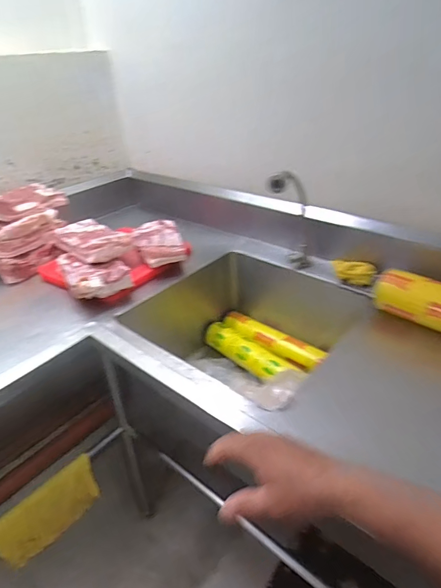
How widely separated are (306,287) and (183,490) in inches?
33.55

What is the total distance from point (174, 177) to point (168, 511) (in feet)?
4.10

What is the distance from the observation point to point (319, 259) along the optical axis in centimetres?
115.1

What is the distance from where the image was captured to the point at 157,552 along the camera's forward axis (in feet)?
4.35

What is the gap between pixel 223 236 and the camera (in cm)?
144.0

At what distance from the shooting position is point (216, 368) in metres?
1.24

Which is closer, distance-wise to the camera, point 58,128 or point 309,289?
point 309,289

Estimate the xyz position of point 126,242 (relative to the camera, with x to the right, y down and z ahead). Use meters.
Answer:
(-0.280, -0.152, 1.134)

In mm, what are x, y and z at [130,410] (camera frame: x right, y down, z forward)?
(-275, 358, 1168)

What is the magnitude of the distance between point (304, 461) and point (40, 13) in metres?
1.87

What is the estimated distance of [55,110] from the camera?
1324 mm

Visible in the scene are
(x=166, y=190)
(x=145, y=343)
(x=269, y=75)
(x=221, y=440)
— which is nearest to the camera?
(x=221, y=440)

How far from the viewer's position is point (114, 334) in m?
0.88

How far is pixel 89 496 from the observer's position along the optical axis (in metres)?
1.11

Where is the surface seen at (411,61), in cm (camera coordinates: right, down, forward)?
(35.7, -43.3, 71.2)

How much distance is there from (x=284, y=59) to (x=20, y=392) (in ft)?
5.15

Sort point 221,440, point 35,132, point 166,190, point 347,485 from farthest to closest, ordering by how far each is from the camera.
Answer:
point 166,190 > point 35,132 > point 221,440 > point 347,485

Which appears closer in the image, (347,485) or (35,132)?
(347,485)

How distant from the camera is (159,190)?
62.26 inches

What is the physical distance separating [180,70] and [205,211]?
1.599 ft

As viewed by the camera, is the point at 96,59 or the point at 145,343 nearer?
the point at 145,343

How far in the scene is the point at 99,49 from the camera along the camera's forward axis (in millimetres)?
1409

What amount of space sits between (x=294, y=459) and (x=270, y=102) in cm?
108.6
